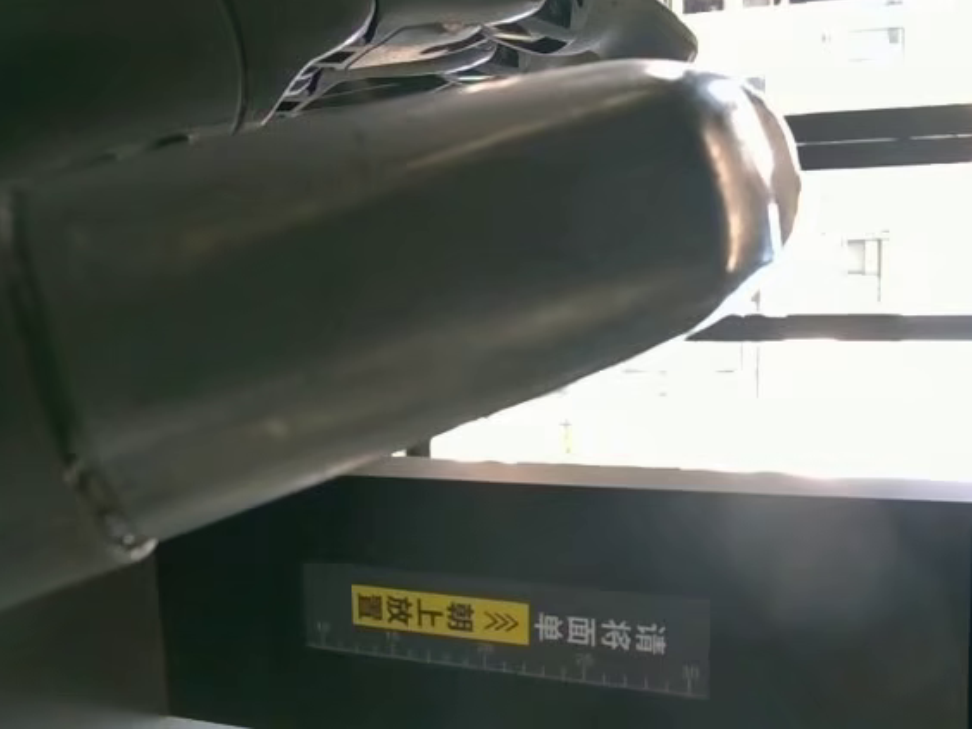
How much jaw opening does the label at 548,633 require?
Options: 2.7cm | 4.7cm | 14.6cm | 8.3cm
4.7cm

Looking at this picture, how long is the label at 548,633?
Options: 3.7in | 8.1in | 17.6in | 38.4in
8.1in

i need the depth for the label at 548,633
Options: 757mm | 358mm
358mm

